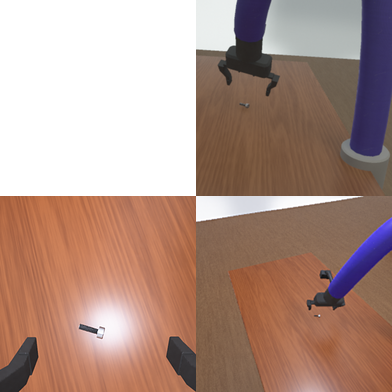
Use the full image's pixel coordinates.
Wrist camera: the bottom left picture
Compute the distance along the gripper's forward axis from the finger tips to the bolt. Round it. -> 2 in
